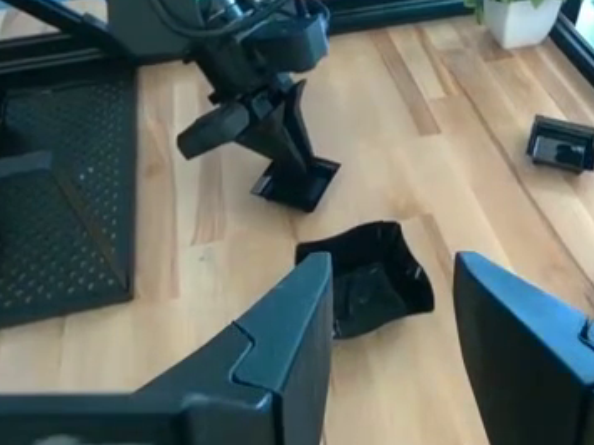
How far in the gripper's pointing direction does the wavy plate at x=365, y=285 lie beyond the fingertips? About 27.8 cm
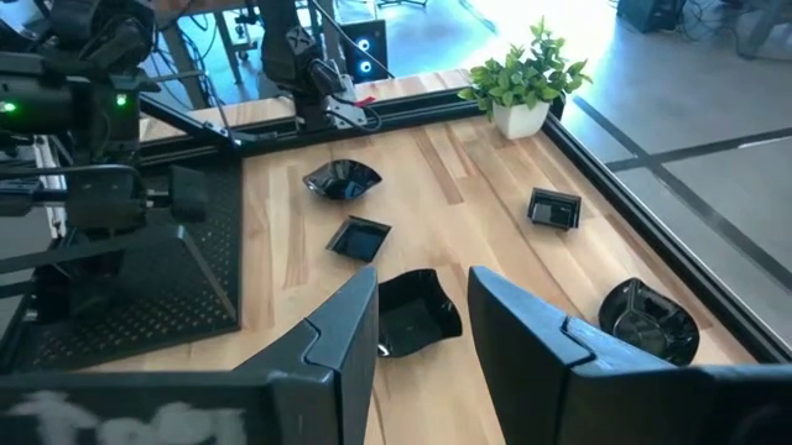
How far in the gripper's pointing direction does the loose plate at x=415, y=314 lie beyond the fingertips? About 27.0 cm
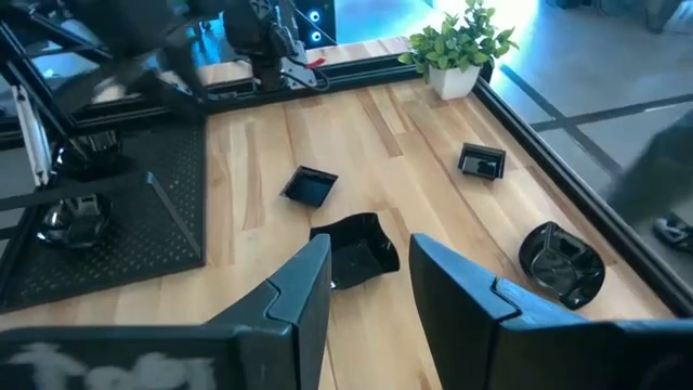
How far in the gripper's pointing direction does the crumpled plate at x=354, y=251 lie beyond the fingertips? About 28.2 cm
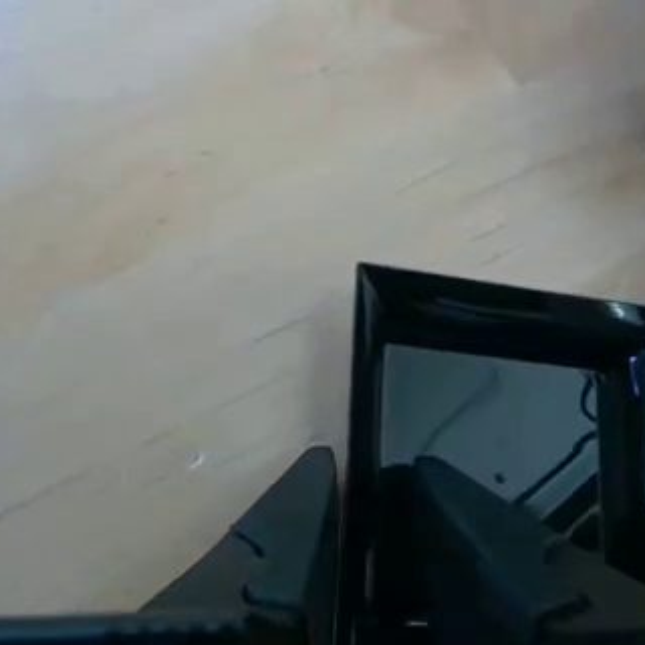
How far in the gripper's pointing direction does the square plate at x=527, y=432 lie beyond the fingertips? About 0.7 cm
